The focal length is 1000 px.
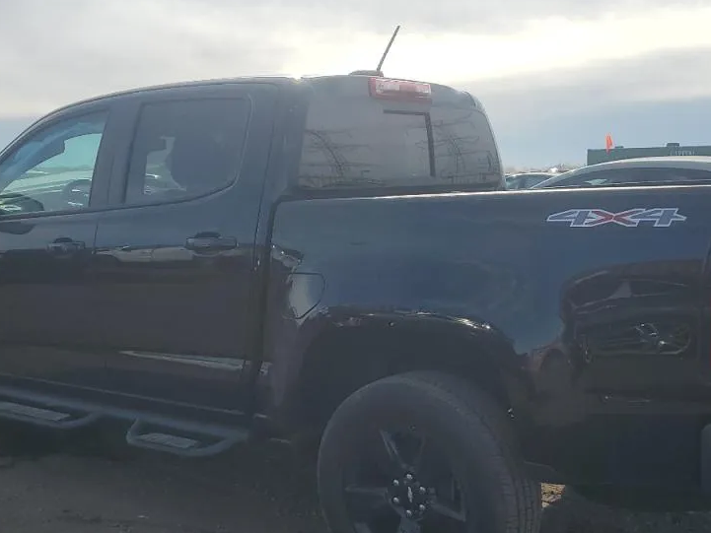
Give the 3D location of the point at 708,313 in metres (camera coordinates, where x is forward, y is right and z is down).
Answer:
(2.92, 1.04, 0.14)

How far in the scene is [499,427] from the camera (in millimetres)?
3374

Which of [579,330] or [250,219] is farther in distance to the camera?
[250,219]

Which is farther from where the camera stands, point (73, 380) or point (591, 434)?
point (73, 380)

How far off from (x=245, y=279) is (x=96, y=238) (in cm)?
97

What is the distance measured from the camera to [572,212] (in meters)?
3.19

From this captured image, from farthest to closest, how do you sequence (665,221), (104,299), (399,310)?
1. (104,299)
2. (399,310)
3. (665,221)

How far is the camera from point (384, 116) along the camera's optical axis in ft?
15.3

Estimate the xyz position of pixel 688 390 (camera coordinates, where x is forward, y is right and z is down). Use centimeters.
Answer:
(300, 101, 38)

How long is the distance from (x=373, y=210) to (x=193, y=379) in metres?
1.22

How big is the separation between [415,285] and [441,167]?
1.60 metres

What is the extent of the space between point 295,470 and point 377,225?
207 cm

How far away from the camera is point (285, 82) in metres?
4.34

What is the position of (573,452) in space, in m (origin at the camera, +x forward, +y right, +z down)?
(3.24, 0.72, 0.61)

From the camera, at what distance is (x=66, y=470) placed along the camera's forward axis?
536 centimetres

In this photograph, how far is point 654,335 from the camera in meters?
3.02

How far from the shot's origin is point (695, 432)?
9.96 ft

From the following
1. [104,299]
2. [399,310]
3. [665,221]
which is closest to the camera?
[665,221]

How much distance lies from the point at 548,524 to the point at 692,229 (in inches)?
74.8

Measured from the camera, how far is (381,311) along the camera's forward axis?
360 centimetres

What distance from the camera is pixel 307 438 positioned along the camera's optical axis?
4.11 metres

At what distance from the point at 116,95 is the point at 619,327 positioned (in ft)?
9.28

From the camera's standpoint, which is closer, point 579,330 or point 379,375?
point 579,330
